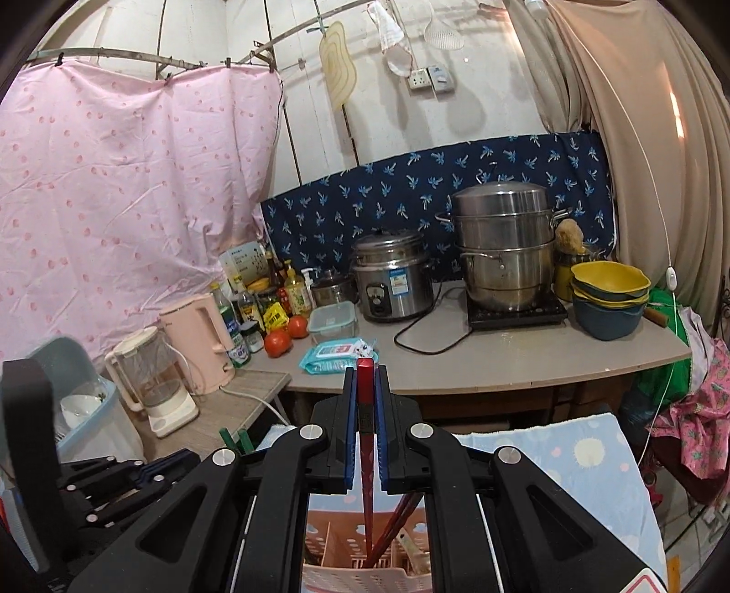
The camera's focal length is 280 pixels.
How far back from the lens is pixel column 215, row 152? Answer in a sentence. The z-distance from the camera to pixel column 215, row 152 is 0.853 metres.
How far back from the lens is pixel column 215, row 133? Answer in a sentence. The z-distance from the camera to pixel column 215, row 133 is 0.828 metres.
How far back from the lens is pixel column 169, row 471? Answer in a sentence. The z-distance from the camera to pixel column 169, row 471 is 0.135 metres.
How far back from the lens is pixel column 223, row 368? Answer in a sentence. The z-distance from the camera to pixel column 223, row 368 is 0.677 metres.
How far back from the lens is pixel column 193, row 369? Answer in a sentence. The z-distance from the camera to pixel column 193, row 369 is 0.617 metres.
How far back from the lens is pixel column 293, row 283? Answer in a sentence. The z-distance from the camera to pixel column 293, row 283 is 1.061 metres.
